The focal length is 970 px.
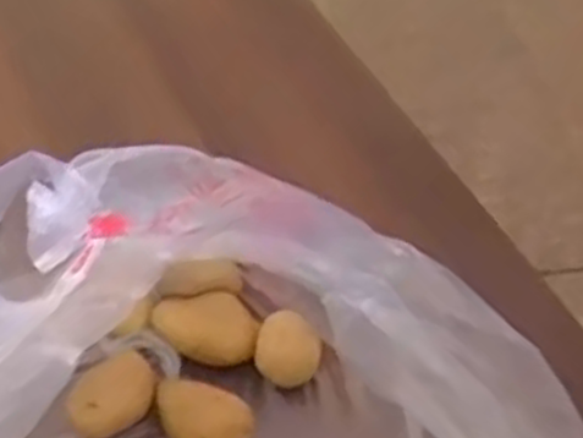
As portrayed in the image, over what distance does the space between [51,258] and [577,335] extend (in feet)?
1.41

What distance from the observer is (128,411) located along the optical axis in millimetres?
713

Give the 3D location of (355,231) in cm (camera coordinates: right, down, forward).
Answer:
(4.7, 0.9, 72.4)

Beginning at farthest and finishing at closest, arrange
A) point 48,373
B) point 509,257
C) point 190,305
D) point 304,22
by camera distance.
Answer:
point 304,22
point 509,257
point 190,305
point 48,373

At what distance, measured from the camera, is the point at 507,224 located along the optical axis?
1.22 m

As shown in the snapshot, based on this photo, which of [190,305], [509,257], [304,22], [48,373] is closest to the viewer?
[48,373]

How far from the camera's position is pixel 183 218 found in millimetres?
605

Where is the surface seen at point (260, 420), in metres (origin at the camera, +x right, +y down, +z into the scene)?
(-0.023, 0.150, 0.736)

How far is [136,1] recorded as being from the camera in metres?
1.11

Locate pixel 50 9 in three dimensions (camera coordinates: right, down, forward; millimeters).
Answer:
(-281, -244, 1113)

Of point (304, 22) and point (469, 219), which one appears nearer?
point (469, 219)

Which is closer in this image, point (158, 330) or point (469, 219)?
point (158, 330)

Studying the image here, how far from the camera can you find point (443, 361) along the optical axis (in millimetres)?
659

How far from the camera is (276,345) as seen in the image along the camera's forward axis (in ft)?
2.42

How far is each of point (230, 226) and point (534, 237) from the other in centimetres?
65.9

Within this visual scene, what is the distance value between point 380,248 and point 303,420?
141 millimetres

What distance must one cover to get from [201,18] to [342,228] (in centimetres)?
46.0

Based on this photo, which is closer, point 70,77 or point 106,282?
point 106,282

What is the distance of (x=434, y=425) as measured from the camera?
619 millimetres

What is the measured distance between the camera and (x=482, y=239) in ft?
2.85

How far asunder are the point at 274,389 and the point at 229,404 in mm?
53

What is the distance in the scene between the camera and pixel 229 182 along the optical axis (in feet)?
2.16

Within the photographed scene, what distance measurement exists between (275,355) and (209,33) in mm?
466
